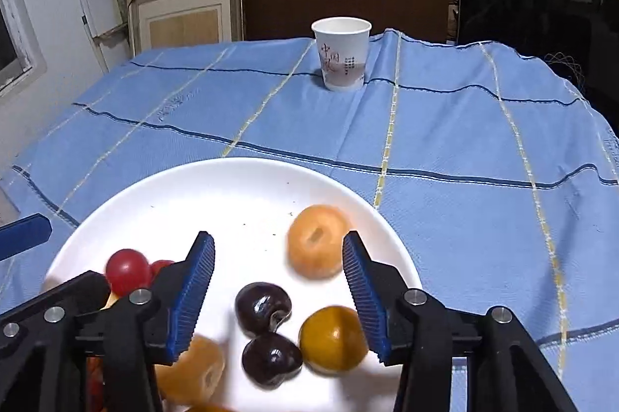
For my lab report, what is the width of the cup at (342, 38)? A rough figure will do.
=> 6 centimeters
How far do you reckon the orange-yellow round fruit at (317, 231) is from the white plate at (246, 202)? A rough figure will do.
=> 8 centimeters
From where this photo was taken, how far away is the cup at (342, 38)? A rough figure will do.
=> 32 centimeters
